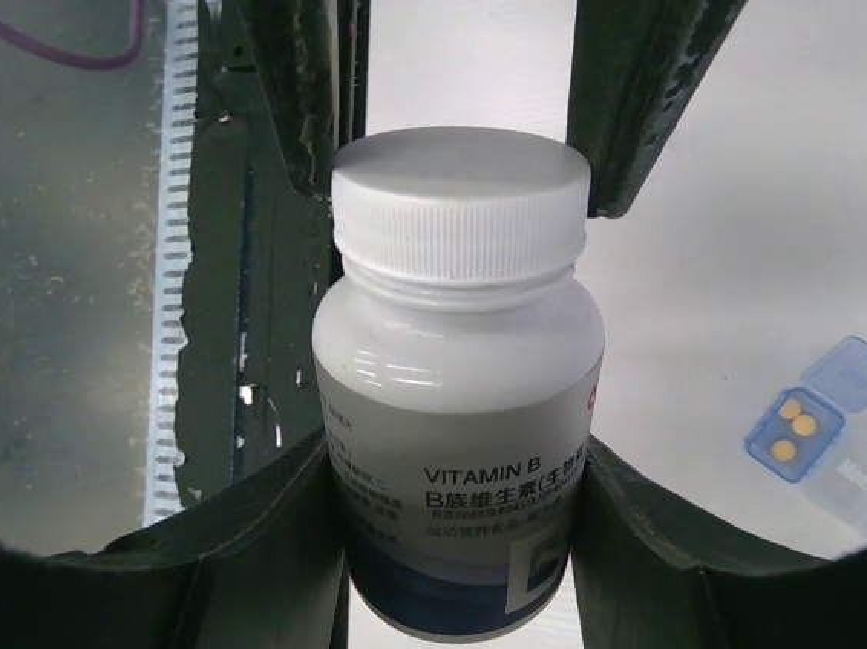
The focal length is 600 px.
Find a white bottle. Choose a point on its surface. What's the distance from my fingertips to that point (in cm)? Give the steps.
Where the fingertips would meet: at (458, 439), depth ≈ 14.9 cm
White bottle: at (458, 329), depth ≈ 8.6 cm
Forward = object depth - fingertip depth = 8.6 - 14.9 = -6.3 cm
Right of the fingertips ≈ 0.1 cm
Down from the fingertips ≈ -2.3 cm
Distance = √(forward² + right² + down²) = √((-6.3)² + 0.1² + (-2.3)²) = 6.7 cm
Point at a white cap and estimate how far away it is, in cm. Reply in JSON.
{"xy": [438, 205], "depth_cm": 7.6}
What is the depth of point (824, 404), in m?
0.269
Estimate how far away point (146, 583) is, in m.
0.057
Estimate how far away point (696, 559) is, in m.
0.068
